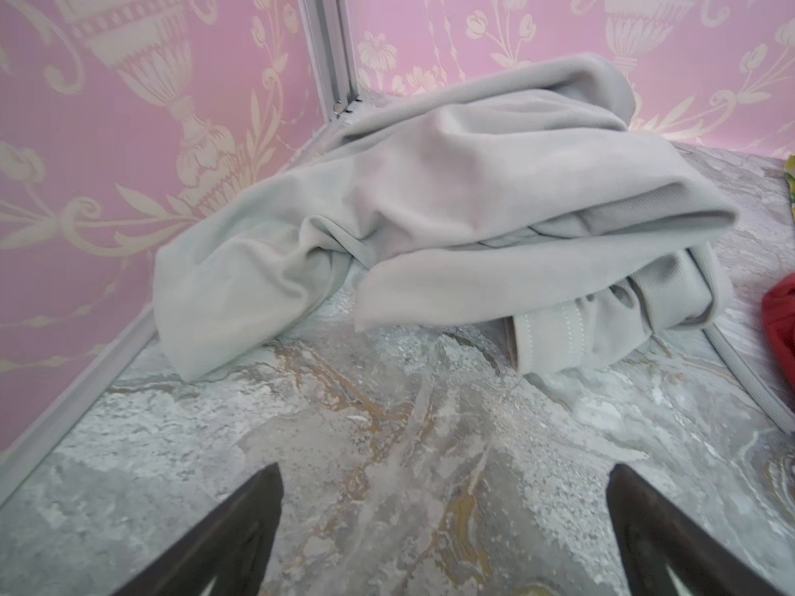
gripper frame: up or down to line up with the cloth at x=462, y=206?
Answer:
Move the gripper up.
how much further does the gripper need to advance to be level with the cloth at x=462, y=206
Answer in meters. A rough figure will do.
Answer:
About 0.11 m, forward only.
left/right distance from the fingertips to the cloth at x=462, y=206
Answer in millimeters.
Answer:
It's 11 mm to the right.
